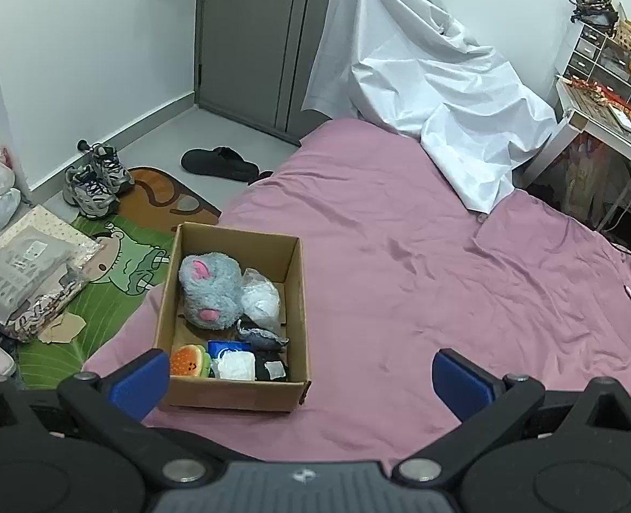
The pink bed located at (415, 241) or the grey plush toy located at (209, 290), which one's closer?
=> The grey plush toy.
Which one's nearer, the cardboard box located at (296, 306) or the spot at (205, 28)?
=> The cardboard box located at (296, 306).
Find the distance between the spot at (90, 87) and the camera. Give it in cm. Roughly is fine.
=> 114 cm.
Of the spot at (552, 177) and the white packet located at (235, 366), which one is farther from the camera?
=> The spot at (552, 177).
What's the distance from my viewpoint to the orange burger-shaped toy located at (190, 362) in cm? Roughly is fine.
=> 40 cm.
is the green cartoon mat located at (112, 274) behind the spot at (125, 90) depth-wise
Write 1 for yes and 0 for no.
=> 0
